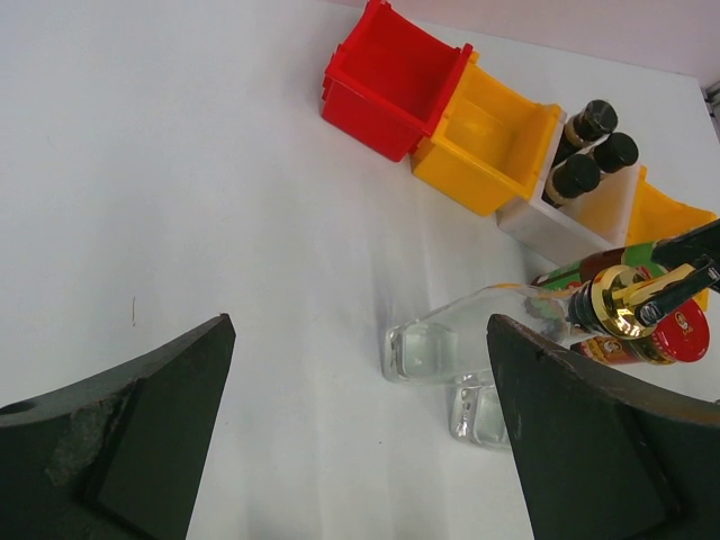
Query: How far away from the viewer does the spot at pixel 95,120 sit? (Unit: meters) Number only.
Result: 0.409
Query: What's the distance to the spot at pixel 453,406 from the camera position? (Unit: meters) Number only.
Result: 0.439
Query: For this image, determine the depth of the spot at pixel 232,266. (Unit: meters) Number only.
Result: 0.411
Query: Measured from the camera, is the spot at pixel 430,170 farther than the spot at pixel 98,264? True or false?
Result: true
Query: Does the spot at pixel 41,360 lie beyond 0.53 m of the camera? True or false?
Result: false
